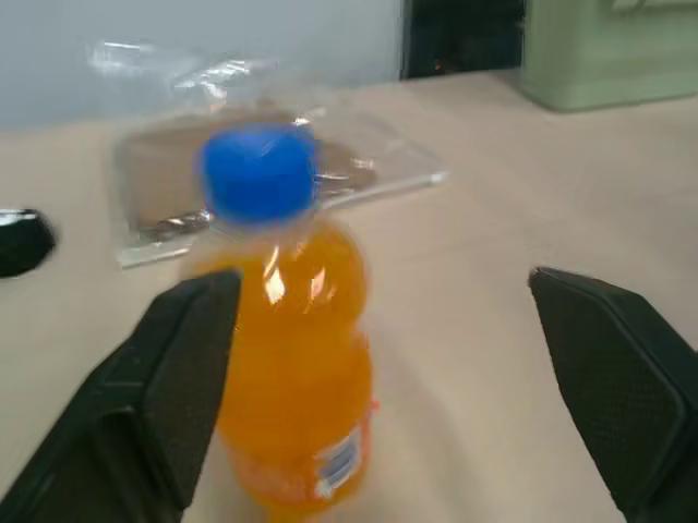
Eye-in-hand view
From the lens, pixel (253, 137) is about 10 cm away.
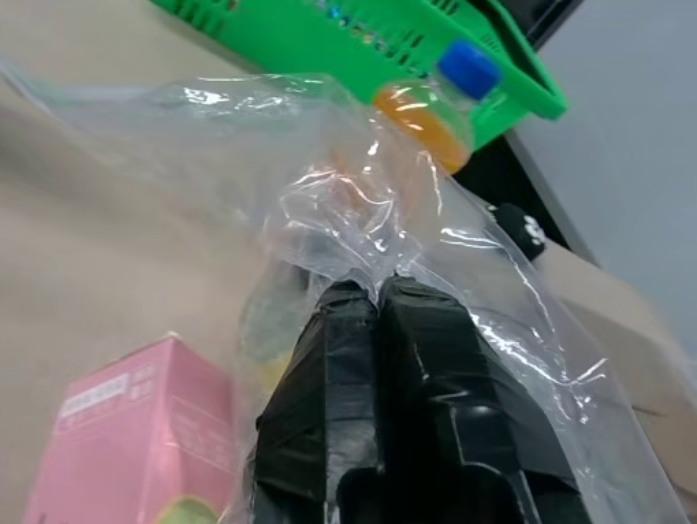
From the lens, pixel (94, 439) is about 16 cm away.
